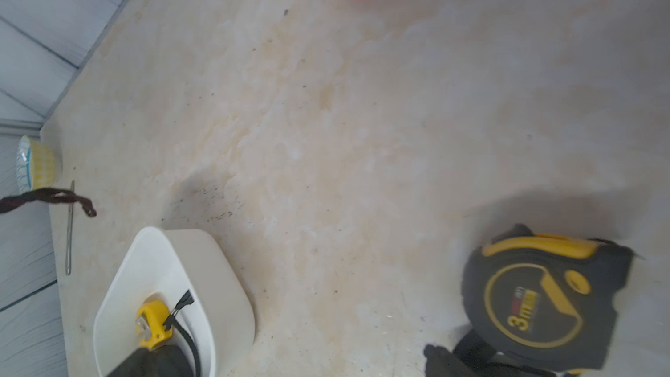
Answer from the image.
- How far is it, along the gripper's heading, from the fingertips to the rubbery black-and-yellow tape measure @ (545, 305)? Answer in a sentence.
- The axial distance from the jaws to the rubbery black-and-yellow tape measure @ (545, 305) is 42 millimeters.
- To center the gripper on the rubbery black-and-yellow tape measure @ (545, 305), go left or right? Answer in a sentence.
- The lateral correction needed for the rubbery black-and-yellow tape measure @ (545, 305) is to the right.
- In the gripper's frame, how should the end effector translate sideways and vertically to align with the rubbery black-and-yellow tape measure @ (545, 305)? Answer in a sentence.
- To center the rubbery black-and-yellow tape measure @ (545, 305) on the tool axis, the gripper moves 120 millimeters to the right and 25 millimeters down.
